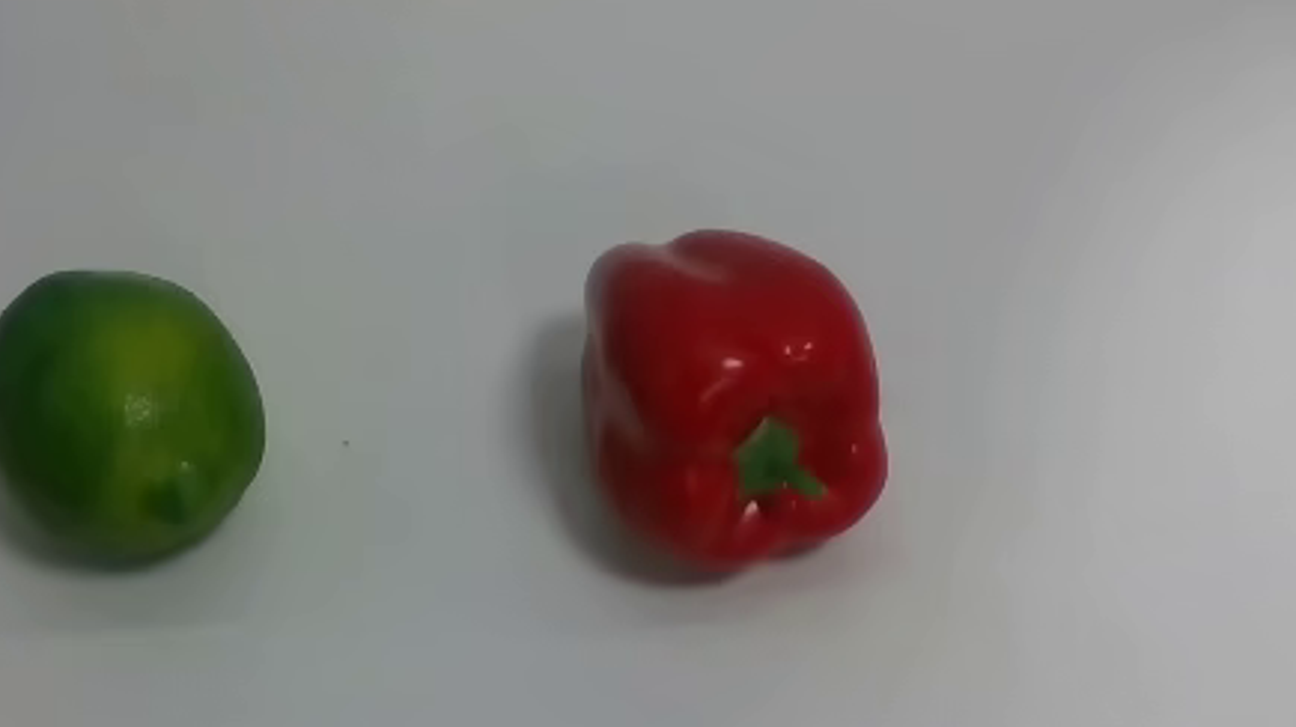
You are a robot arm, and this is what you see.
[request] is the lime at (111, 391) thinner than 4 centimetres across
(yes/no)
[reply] No
